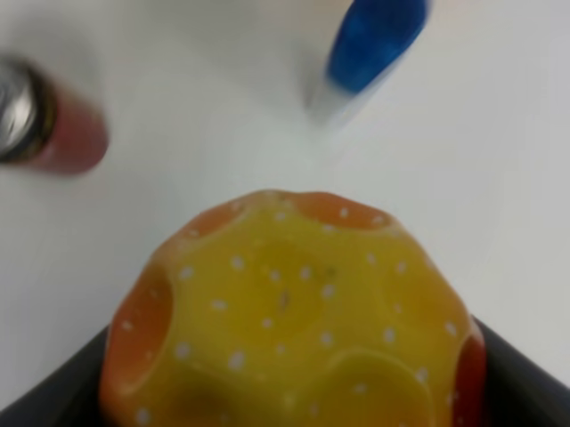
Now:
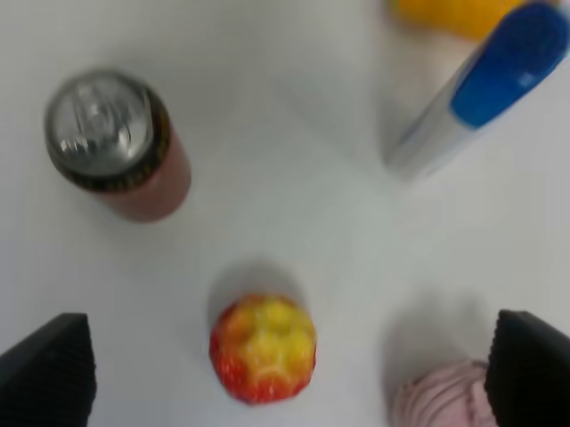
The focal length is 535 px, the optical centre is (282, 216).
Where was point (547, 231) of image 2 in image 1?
[460, 188]
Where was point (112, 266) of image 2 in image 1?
[46, 234]
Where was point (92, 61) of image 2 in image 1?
[11, 31]
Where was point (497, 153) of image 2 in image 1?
[415, 112]
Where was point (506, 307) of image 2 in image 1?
hidden
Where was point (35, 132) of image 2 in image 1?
out of view
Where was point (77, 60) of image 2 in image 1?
out of view
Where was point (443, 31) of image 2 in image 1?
out of view
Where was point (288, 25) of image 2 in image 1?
out of view
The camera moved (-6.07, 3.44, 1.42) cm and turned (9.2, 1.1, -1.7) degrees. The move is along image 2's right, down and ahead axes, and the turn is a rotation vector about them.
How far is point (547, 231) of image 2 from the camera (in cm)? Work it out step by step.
In image 1: (460, 188)
Lens distortion: small
With the camera's turn undone = (460, 188) rotated by (-9.2, -1.1, 1.7) degrees = (449, 279)
Shift in x = 449 − 547 = -98 px
Pixels from centre = 449 − 282 = 167 px
Depth = (focal length × move right − pixels from centre × move ahead) ÷ shift = (535 × (-6.07) − 167 × 1.42) ÷ (-98) = (-3247.45 − 237.14) ÷ (-98) = -3484.59 ÷ (-98) = 35.6 cm
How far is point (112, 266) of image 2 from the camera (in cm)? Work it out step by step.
In image 1: (46, 234)
Lens distortion: small
With the camera's turn undone = (46, 234) rotated by (-9.2, -1.1, 1.7) degrees = (28, 314)
Shift in x = 28 − 112 = -84 px
Pixels from centre = 28 − 282 = -254 px
Depth = (focal length × move right − pixels from centre × move ahead) ÷ shift = (535 × (-6.07) − (-254) × 1.42) ÷ (-84) = (-3247.45 − (-360.68)) ÷ (-84) = -2886.77 ÷ (-84) = 34.4 cm
